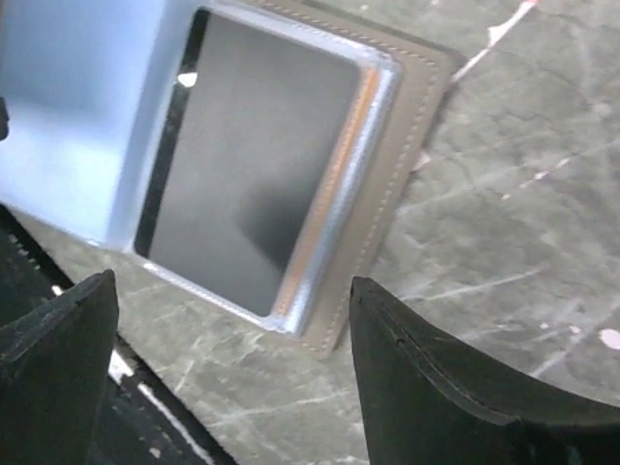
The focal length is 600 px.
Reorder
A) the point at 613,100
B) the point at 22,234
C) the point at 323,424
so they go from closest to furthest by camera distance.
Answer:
the point at 613,100 < the point at 323,424 < the point at 22,234

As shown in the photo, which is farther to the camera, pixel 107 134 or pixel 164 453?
pixel 164 453

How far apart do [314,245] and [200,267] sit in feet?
0.132

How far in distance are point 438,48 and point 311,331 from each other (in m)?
0.099

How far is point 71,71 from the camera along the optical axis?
0.626 ft

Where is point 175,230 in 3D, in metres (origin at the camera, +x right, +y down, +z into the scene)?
(-0.046, -0.001, 0.201)

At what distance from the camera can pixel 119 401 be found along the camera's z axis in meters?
0.240

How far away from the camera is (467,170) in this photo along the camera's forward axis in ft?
0.578

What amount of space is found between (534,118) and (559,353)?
0.228ft

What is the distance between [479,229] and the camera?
180 millimetres

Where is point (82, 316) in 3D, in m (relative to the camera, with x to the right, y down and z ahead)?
(-0.046, 0.017, 0.115)

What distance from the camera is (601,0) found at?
0.510 feet

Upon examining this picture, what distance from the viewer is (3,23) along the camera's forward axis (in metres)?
0.194

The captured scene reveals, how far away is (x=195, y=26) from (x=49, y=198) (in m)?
0.083

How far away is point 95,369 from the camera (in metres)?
0.126

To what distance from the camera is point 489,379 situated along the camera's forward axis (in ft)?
0.278

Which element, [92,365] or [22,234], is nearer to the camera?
[92,365]
